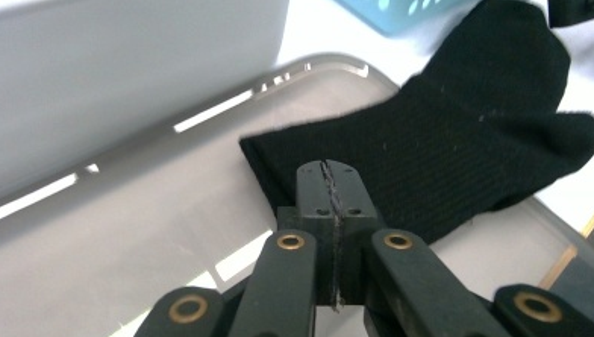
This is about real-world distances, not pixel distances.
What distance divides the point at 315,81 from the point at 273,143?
0.202 ft

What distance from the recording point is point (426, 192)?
0.152 m

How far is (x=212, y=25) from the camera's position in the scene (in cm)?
14.1

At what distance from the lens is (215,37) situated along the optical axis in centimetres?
14.7

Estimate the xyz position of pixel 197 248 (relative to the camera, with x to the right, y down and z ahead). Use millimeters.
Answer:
(-42, 34, 138)

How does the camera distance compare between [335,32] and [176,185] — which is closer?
[176,185]

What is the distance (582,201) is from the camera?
177 millimetres

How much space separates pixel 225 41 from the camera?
15.3 centimetres

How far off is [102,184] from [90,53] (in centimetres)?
6.0

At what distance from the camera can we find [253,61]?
0.585 ft

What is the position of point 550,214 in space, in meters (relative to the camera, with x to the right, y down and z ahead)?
(0.127, 0.023, 0.165)

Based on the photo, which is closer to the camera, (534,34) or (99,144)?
(99,144)

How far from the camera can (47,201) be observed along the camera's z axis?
13.9 centimetres

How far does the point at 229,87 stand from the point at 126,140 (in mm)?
60

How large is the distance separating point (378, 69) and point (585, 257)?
5.78 inches

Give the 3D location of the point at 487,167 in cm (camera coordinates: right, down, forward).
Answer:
(9.3, 0.0, 16.3)

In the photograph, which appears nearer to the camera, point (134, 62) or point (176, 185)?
point (134, 62)

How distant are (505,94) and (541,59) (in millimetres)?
52

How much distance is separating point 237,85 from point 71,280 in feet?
0.392

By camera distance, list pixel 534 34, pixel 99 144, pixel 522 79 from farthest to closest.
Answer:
pixel 534 34
pixel 522 79
pixel 99 144

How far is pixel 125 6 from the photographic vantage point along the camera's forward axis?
111mm

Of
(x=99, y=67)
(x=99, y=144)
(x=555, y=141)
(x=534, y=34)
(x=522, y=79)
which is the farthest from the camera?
(x=534, y=34)

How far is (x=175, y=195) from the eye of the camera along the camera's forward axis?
149 mm
